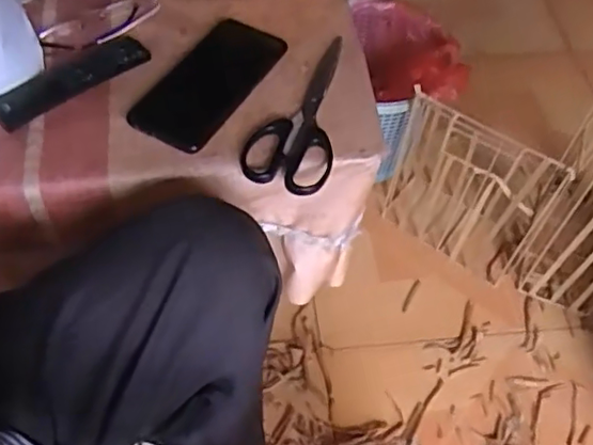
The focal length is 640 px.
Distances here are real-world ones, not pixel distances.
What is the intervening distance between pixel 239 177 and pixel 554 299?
0.618 metres

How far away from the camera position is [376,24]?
101.6 centimetres

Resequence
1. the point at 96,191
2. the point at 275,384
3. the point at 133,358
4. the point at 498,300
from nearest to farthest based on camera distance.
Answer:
the point at 133,358
the point at 96,191
the point at 275,384
the point at 498,300

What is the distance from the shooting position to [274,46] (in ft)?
2.035

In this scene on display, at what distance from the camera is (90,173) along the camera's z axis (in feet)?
1.752

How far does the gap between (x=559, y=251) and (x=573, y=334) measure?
13.8 cm

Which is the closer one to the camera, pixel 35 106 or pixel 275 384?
pixel 35 106

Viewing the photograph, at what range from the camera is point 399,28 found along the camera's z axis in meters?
1.020

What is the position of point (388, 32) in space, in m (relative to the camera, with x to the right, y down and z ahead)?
(0.145, -0.301, 1.024)

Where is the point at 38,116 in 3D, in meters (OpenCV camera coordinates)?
(-0.222, -0.091, 0.554)

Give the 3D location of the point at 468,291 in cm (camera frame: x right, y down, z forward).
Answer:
(26.1, 10.5, 98.2)

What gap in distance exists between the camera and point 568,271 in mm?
924

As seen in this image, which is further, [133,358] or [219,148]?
[219,148]

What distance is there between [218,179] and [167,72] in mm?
125

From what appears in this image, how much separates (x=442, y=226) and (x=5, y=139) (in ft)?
2.261

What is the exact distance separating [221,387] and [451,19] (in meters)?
1.181

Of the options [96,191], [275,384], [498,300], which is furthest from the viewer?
[498,300]

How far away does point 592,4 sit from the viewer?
1407 mm

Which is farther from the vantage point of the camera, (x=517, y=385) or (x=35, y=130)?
(x=517, y=385)

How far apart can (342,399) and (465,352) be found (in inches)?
7.60

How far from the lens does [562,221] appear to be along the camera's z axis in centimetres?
87.5

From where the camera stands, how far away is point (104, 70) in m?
0.584

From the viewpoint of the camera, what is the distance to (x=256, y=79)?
1.973ft
